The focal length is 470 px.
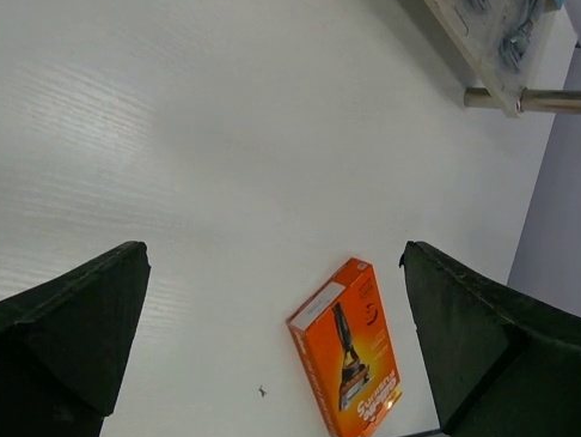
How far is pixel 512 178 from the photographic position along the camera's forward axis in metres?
0.72

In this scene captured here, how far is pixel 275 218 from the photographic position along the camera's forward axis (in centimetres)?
37.7

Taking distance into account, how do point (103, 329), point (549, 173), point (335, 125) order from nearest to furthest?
point (103, 329)
point (335, 125)
point (549, 173)

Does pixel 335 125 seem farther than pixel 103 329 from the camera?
Yes

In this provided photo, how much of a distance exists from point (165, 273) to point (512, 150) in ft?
1.92

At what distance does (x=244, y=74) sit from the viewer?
326 millimetres

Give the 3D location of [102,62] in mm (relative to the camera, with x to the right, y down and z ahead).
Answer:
(-105, -87, 256)

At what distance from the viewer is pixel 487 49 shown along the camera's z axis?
0.43 m

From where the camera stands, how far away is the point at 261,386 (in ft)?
1.34

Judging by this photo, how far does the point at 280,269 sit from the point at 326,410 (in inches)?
6.51

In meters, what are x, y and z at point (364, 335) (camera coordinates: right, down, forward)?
(0.072, 0.114, 0.463)

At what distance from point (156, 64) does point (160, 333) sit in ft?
0.58

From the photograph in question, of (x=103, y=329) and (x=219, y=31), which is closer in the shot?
(x=103, y=329)

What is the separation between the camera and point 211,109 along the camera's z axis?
0.31m

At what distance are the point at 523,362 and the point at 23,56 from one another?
0.25 metres

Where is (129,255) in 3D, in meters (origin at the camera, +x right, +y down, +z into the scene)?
(-0.046, 0.010, 0.134)

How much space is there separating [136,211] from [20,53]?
10.7cm

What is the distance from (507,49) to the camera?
1.487ft

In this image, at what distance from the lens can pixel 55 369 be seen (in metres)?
0.09

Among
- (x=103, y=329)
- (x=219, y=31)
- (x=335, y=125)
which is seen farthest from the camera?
(x=335, y=125)

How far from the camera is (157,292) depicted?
12.40 inches

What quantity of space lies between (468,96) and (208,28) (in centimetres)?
37.4

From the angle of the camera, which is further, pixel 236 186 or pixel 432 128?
pixel 432 128
